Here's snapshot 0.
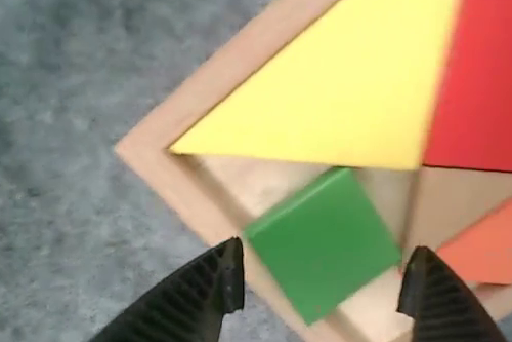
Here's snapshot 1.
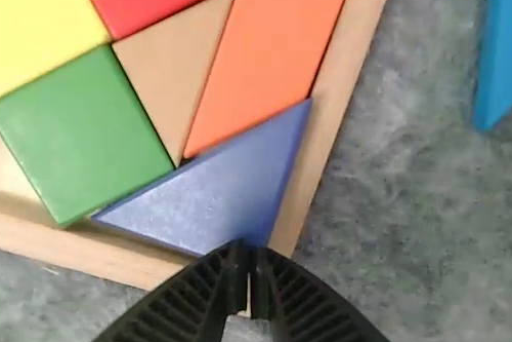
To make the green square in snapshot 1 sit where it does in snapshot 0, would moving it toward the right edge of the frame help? Yes.
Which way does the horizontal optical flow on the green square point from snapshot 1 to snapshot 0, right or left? Right.
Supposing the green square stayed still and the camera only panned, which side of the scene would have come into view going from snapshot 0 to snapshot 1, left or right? Right.
